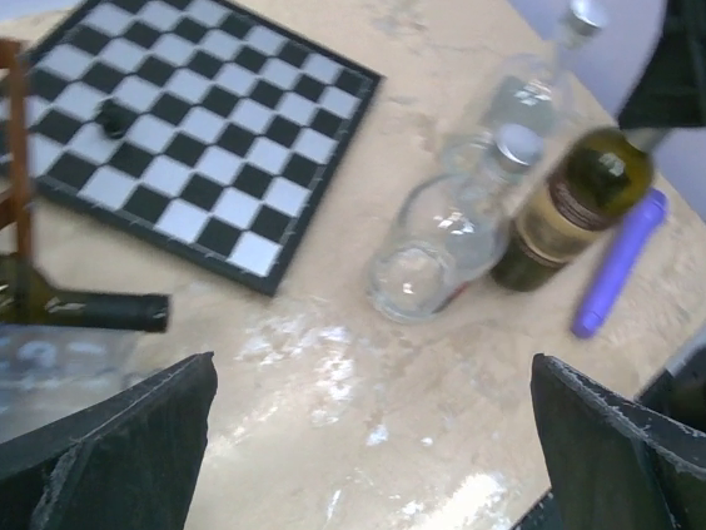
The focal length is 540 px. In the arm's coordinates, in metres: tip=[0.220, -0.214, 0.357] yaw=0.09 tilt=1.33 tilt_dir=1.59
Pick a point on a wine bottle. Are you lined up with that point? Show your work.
Wine bottle: at (19, 298)
Spot straight below the gripper: (270, 488)
Error right in the picture: about -0.182 m
Error up in the picture: about 0.101 m
Picture right, in the arm's axes = (cos(yaw), sin(yaw)) = (cos(0.09), sin(0.09)) = (0.996, 0.090)
Picture up, in the arm's axes = (-sin(yaw), cos(yaw)) = (-0.090, 0.996)
Move = error right * picture right + error up * picture up = -0.182 * (0.996, 0.090) + 0.101 * (-0.090, 0.996) = (-0.190, 0.084) m
Target = tip + move = (0.220, -0.214) + (-0.190, 0.084) = (0.030, -0.130) m
Length of the move = sqrt((-0.190)^2 + 0.084^2) = 0.208 m
Lined up (within 0.02 m)? 0.208 >= 0.02, so no
